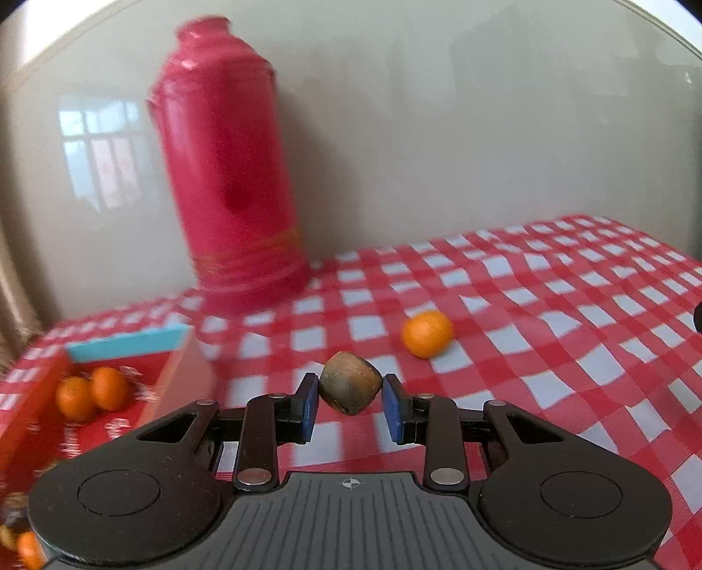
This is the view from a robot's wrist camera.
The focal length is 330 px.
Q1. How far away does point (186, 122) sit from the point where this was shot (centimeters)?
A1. About 26.8 centimeters.

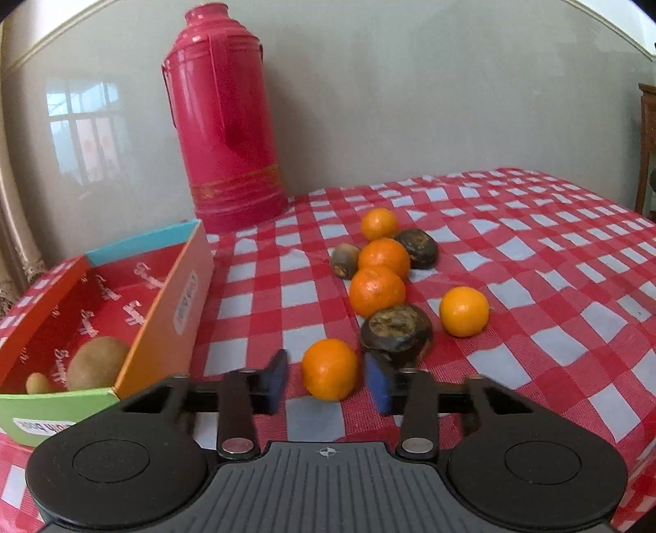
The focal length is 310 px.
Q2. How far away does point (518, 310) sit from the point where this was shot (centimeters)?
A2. About 19.4 centimeters.

